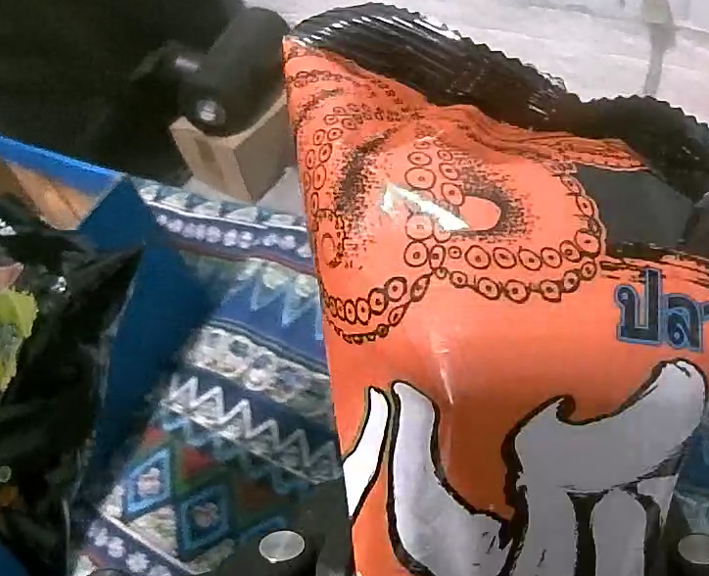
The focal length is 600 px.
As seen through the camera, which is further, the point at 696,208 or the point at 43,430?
the point at 43,430

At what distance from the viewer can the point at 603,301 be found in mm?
68

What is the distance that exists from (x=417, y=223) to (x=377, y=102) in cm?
2.5

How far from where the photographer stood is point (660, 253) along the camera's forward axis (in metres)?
0.071

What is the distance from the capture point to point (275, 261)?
1.206 feet

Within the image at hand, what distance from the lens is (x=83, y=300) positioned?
0.152 metres

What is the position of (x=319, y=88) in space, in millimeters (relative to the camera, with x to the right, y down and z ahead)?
(-6, -32, 94)

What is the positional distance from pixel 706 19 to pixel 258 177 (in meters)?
0.715

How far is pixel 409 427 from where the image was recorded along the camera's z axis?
7.0cm

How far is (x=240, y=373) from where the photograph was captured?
331 mm

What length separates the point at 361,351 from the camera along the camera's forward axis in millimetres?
77

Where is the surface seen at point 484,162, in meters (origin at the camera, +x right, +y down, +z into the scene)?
(0.017, -0.017, 0.080)

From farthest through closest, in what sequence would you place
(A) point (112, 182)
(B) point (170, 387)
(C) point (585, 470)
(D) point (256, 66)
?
(D) point (256, 66) > (B) point (170, 387) > (A) point (112, 182) > (C) point (585, 470)

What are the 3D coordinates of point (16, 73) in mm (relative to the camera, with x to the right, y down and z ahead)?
(-489, -285, 713)

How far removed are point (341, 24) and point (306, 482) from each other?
249mm

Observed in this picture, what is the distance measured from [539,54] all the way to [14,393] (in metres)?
0.832

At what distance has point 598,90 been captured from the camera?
0.793 m

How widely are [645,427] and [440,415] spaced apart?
0.082 feet

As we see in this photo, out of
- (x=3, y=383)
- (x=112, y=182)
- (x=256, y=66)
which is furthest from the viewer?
(x=256, y=66)

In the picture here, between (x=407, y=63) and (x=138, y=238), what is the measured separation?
255mm

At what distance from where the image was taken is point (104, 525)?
0.294 meters

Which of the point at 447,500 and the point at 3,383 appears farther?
the point at 3,383

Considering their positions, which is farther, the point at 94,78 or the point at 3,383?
the point at 94,78
